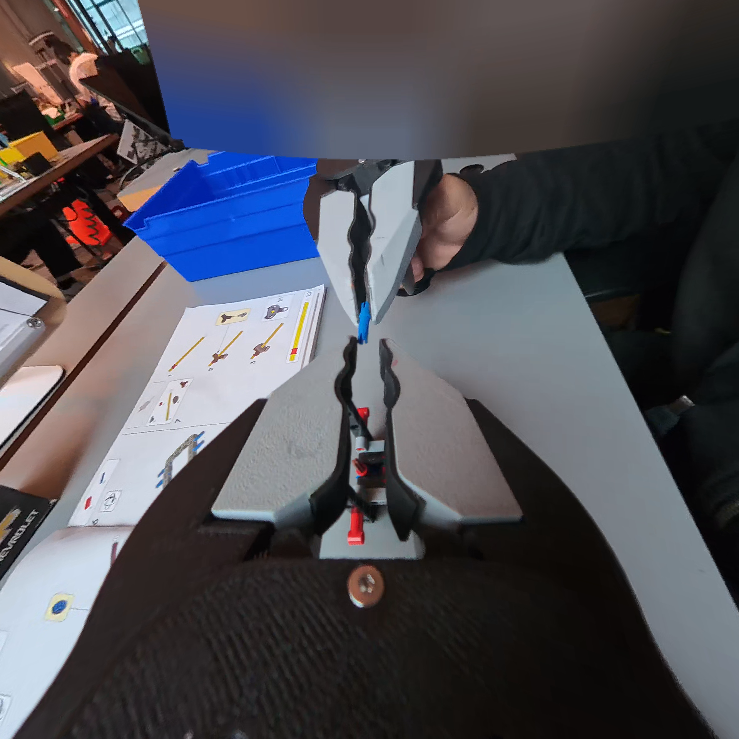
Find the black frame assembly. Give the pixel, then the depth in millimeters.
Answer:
(365,452), 209 millimeters

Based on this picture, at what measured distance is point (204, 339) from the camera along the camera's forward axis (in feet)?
1.201

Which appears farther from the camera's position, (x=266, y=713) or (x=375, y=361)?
(x=375, y=361)

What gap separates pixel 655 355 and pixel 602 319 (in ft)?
0.382

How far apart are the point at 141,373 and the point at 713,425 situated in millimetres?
507

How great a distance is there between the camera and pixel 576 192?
0.899ft

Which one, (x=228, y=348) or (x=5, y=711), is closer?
(x=5, y=711)

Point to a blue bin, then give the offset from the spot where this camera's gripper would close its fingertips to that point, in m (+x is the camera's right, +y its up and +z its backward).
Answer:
(224, 224), offset (-0.180, 0.166, -0.233)

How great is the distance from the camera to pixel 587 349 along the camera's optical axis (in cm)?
24.1

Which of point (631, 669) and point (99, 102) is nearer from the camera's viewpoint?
point (631, 669)

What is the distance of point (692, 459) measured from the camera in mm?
189

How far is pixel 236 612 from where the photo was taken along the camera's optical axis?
47 millimetres

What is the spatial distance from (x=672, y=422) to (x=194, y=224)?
0.505m

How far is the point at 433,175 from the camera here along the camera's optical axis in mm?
171

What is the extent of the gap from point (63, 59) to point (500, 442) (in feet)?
19.992

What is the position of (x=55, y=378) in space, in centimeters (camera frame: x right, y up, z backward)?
(-40.4, -1.2, -39.9)

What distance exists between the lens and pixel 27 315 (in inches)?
13.93

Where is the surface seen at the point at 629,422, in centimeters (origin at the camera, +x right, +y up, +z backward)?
(16.9, -3.4, -20.2)

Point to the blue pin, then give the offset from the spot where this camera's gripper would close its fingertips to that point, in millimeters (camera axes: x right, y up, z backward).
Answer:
[363, 326], offset (-3, 6, -1)

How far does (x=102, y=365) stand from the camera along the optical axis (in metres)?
0.394

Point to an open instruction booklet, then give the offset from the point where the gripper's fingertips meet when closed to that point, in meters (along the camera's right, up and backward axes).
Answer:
[224,360], offset (-0.157, -0.005, -0.184)
